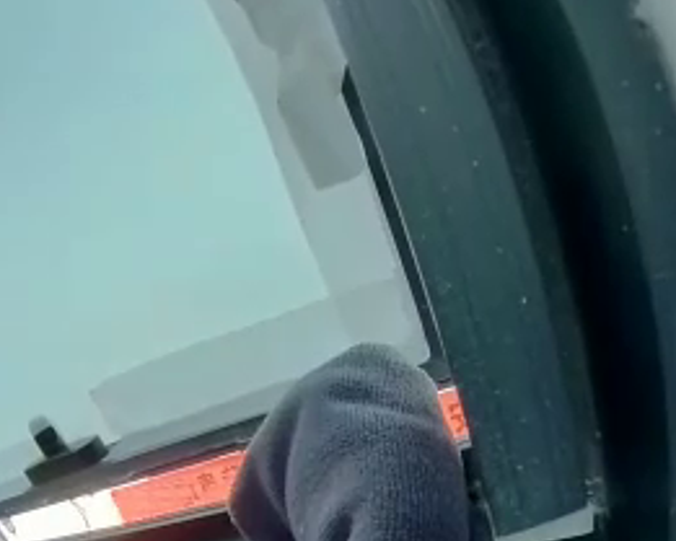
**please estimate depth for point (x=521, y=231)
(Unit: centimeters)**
approx. 9.1 cm

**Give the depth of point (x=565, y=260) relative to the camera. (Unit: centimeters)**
approx. 9.0 cm

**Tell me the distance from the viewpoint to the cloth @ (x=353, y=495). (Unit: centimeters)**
approx. 7.9 cm

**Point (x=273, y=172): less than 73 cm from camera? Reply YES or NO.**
YES

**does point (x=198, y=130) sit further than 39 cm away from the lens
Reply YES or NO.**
NO

